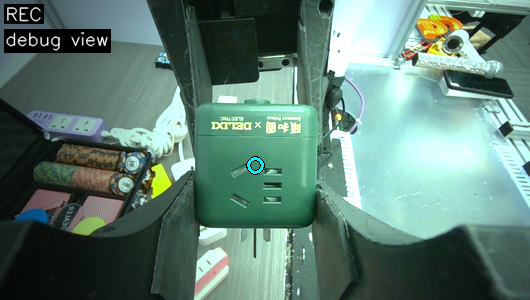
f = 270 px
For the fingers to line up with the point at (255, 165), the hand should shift 0.1 centimeters left.
